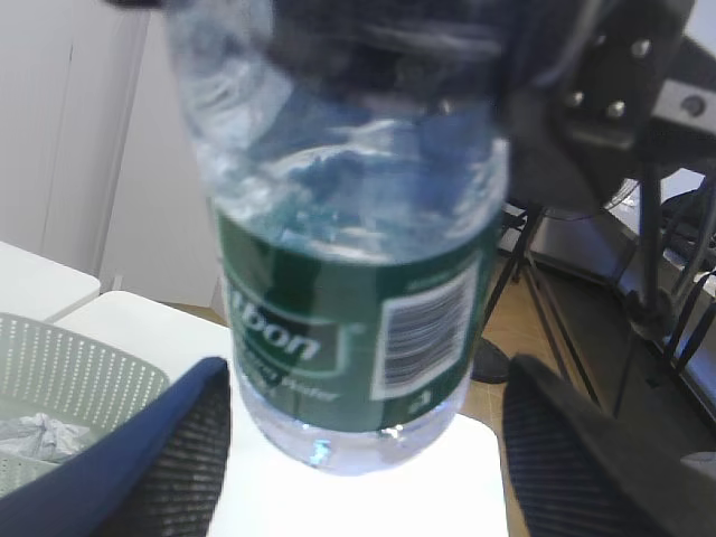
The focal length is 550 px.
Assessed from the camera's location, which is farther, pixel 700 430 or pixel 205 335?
pixel 700 430

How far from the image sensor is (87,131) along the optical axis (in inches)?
61.86

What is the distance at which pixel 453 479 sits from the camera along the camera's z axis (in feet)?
2.127

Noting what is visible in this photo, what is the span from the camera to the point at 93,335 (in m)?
0.685

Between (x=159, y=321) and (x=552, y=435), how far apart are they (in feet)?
2.406

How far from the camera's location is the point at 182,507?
0.298 feet

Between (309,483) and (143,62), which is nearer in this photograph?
(309,483)

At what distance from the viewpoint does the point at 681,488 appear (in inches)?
2.77

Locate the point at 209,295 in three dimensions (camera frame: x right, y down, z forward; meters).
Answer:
(-0.523, 0.163, 1.938)

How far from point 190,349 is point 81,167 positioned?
44.26 inches

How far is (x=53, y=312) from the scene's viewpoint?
0.702m

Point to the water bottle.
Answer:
[352,303]

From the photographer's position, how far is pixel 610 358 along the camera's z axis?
9.242ft

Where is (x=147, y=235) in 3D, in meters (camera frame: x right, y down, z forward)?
(-0.702, -0.047, 1.836)

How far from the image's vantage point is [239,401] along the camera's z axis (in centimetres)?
65.8

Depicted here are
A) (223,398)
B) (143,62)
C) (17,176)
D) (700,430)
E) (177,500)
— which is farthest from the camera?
(700,430)

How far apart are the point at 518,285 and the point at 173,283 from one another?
7.891 ft

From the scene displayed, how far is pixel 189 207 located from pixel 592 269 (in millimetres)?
2853
